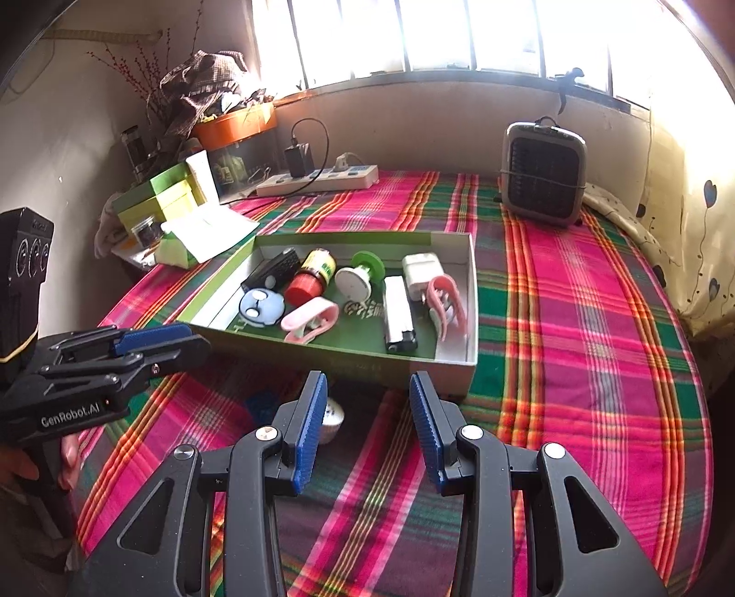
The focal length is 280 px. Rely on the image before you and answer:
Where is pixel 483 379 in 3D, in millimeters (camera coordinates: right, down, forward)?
(79, 48, 175)

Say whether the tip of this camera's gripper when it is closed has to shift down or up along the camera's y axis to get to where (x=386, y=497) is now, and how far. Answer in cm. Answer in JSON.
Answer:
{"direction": "down", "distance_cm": 6.7}

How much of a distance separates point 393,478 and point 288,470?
9.5cm

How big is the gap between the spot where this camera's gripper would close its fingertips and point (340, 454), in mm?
58

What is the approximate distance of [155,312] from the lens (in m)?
0.296

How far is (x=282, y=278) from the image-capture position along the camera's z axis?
27.6 cm

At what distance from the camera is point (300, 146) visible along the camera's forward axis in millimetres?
478

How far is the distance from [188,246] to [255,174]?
43.4cm

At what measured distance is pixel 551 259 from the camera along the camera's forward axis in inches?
10.24

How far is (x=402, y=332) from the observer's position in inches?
7.89

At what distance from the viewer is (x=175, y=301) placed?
11.99 inches

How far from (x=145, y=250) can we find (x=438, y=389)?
0.667 metres

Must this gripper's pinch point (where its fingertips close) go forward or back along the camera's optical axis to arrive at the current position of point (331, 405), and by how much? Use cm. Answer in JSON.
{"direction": "forward", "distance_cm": 3.2}

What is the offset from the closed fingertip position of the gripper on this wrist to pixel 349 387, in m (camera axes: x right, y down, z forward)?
(-0.012, 0.017, 0.058)

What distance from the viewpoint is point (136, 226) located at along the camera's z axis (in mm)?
468

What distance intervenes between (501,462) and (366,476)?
102mm

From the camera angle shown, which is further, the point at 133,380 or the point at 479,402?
the point at 479,402

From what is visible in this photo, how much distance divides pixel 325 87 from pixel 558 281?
662 millimetres

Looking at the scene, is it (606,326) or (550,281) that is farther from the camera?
(550,281)

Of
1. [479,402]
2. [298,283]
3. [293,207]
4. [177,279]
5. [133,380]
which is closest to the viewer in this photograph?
[133,380]

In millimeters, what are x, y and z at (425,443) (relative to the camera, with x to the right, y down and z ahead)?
(20, 45, 85)

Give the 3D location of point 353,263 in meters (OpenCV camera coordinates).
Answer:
(-0.012, -0.040, 0.255)

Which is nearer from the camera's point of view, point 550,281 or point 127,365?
point 127,365

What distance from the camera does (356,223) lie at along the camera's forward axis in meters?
0.362

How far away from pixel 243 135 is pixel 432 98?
17.69 inches

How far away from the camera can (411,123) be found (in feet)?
1.651

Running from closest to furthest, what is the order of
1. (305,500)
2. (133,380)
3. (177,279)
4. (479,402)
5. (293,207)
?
(133,380)
(305,500)
(479,402)
(177,279)
(293,207)
